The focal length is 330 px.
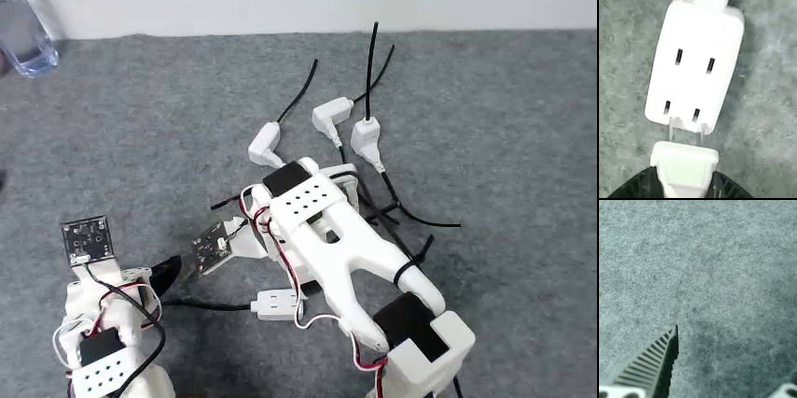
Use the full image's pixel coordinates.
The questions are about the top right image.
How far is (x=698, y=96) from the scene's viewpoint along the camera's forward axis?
0.13 m

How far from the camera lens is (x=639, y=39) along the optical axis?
0.487ft

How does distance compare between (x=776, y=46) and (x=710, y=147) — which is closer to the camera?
(x=776, y=46)

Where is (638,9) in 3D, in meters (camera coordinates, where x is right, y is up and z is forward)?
(-0.025, 0.037, 0.143)

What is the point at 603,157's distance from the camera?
0.18m

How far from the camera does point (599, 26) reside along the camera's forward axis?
0.494 ft

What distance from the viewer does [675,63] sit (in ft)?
0.42

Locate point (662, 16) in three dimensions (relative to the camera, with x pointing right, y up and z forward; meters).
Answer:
(-0.015, 0.034, 0.142)

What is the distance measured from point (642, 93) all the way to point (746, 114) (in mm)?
50

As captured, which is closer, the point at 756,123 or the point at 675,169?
the point at 675,169

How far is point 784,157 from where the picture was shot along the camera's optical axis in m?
0.16

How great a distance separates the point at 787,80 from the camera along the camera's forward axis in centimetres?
14.0

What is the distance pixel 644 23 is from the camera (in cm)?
14.5

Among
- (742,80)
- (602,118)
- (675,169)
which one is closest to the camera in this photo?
(675,169)

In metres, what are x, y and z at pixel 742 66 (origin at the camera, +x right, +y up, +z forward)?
(0.019, 0.014, 0.142)

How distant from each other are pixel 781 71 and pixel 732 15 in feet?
0.11

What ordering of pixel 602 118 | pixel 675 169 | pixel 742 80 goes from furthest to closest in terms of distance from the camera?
pixel 602 118 → pixel 742 80 → pixel 675 169

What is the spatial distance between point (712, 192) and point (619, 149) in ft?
0.25

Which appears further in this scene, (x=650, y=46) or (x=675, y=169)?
(x=650, y=46)

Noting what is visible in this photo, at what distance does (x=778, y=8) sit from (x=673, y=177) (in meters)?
0.08

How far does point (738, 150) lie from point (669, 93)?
49 mm

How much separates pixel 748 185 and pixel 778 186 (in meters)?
0.01

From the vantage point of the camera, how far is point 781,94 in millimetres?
143
